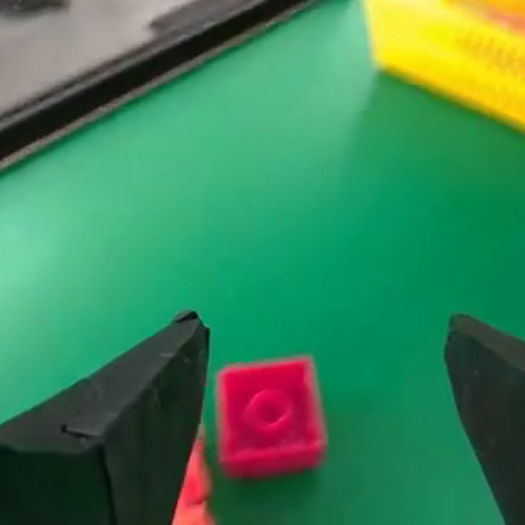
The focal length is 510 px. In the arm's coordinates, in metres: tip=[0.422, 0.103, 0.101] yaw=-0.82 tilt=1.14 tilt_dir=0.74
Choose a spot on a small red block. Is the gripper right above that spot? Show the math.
Small red block: pixel (269, 415)
Where the gripper would land: (306, 498)
Offset right in the picture ≈ -0.013 m
Offset up in the picture ≈ 0.021 m
Picture right, in the arm's axes = (cos(yaw), sin(yaw)) = (cos(-0.82), sin(-0.82)) = (0.682, -0.731)
Picture up, in the arm's axes = (-sin(yaw), cos(yaw)) = (0.731, 0.682)
Move = offset right × picture right + offset up × picture up = -0.013 × (0.682, -0.731) + 0.021 × (0.731, 0.682) = (0.006, 0.024) m
Target = tip + move = (0.422, 0.103) + (0.006, 0.024) = (0.428, 0.127) m
Length of the move = √(0.006² + 0.024²) = 0.025 m
Lined up (within 0.02 m)? 0.025 ≥ 0.02, so no
